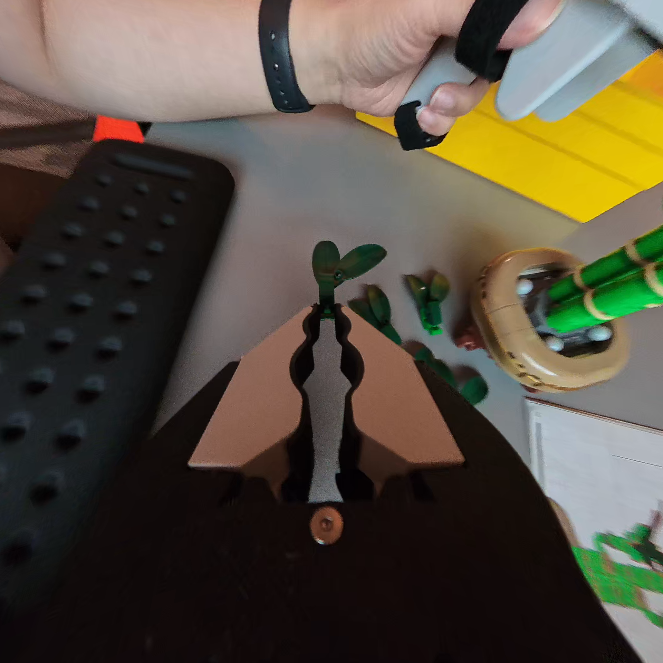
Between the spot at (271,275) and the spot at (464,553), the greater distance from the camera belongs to the spot at (271,275).
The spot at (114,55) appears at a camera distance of 0.20 metres.
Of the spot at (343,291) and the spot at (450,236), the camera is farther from the spot at (450,236).
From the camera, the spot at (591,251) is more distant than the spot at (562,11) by 0.17 metres.
